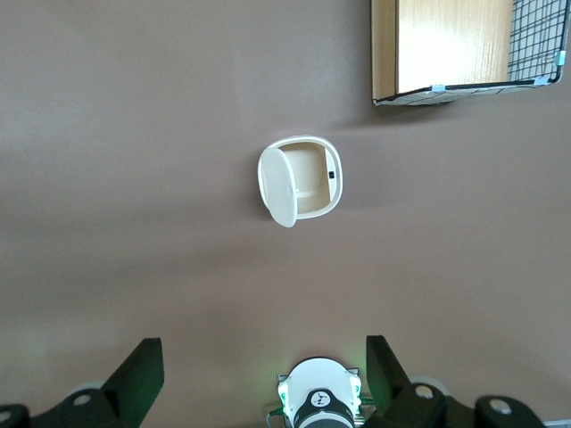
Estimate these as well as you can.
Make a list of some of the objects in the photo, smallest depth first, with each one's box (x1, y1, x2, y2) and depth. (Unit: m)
black wire basket: [373, 0, 571, 105], 0.423 m
white plastic container: [258, 136, 343, 227], 0.626 m

